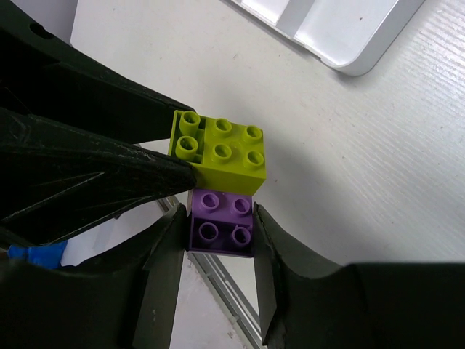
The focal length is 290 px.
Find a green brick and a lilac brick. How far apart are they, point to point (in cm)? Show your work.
Green brick: pixel (225, 150), depth ≈ 13.5 cm
Lilac brick: pixel (221, 214), depth ≈ 13.6 cm
Offset in the image plane ≈ 3.0 cm
Depth offset = 13.6 - 13.5 = 0.1 cm
Total distance = √(offset in the image plane² + depth offset²) = √(3.0² + 0.1²) = 3.0 cm
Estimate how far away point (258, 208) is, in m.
0.136
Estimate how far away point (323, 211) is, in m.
0.261
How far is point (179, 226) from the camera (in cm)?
12.0
